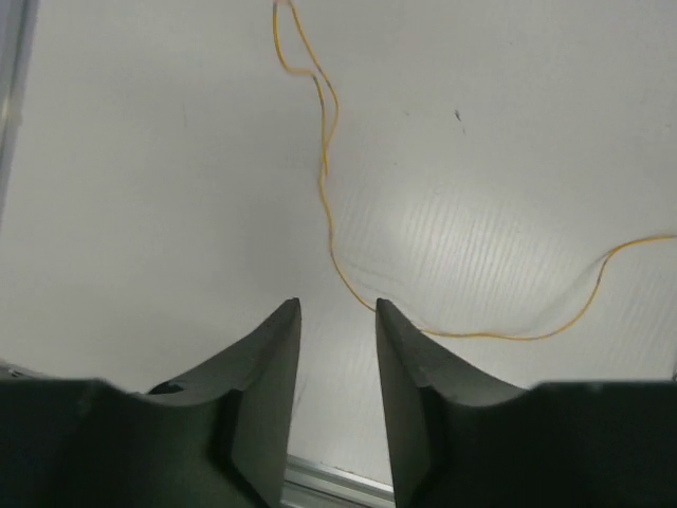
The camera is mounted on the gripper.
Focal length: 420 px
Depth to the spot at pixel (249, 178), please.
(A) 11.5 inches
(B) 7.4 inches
A

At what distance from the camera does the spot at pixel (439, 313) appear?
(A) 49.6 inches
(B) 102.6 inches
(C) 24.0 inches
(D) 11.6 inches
D

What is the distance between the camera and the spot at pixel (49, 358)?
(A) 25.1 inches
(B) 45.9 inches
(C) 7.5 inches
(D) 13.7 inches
D

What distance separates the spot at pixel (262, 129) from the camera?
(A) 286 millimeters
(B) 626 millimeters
A

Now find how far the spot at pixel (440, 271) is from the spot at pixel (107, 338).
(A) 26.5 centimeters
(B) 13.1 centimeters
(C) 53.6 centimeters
A

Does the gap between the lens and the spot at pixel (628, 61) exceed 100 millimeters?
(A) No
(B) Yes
B

